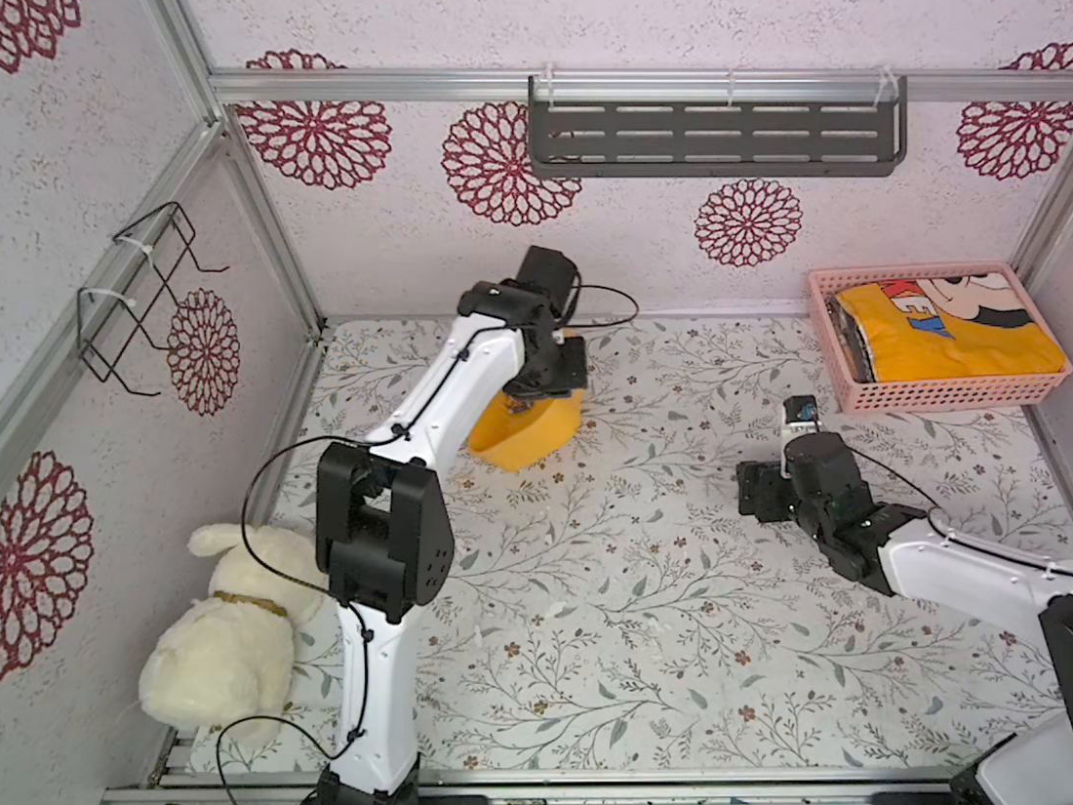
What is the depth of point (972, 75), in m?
0.955
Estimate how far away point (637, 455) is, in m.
1.068
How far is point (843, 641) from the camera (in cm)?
89.0
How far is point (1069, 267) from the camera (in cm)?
111.2
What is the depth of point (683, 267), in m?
1.220
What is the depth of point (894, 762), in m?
0.806
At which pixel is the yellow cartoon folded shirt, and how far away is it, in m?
(939, 328), 1.120 m
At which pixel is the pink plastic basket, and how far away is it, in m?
(854, 395), 1.070 m
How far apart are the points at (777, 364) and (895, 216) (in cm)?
29.6
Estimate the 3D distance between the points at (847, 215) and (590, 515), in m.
0.616
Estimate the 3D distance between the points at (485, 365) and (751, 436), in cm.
56.1
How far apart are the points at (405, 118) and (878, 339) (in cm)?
75.6
